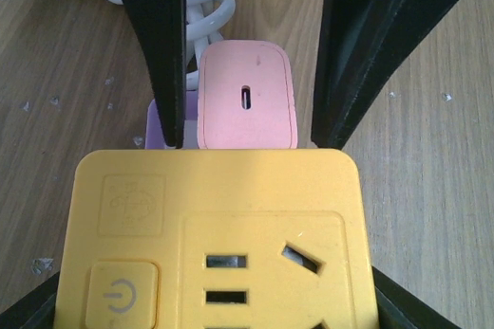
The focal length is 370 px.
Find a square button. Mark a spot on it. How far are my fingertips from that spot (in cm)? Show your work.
Where the fingertips would meet: at (217, 282), depth ≈ 9.5 cm
Square button: at (122, 303), depth ≈ 6.7 cm
Ahead = object depth - fingertip depth = 6.7 - 9.5 = -2.8 cm
Right of the fingertips ≈ -1.7 cm
Down from the fingertips ≈ -0.6 cm
Total distance = √(ahead² + right² + down²) = √((-2.8)² + (-1.7)² + (-0.6)²) = 3.3 cm
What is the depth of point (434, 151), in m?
0.18
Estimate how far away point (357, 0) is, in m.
0.12
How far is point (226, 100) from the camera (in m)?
0.11
